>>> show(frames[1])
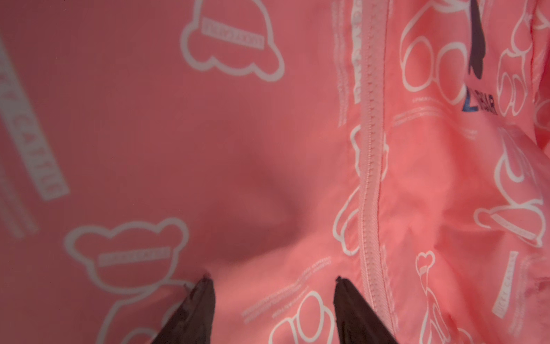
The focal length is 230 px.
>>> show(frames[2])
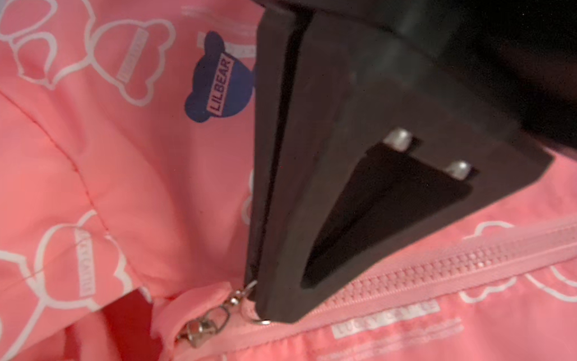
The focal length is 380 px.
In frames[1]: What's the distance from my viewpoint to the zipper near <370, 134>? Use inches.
Estimated at 4.4 inches.
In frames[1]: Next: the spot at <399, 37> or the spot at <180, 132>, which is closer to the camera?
The spot at <180, 132>.
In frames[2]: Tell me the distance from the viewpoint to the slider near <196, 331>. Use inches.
Approximately 4.7 inches.
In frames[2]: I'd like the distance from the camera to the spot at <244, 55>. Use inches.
The spot at <244, 55> sits about 6.4 inches away.
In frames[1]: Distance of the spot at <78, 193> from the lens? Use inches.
Somewhere near 2.9 inches.
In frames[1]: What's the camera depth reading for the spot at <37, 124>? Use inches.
Its depth is about 2.6 inches.
